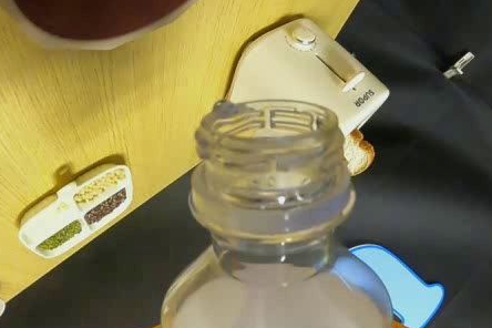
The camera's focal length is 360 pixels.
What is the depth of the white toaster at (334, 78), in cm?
42.4
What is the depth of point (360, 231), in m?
0.770
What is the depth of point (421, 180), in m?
0.864
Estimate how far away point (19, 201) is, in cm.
27.8
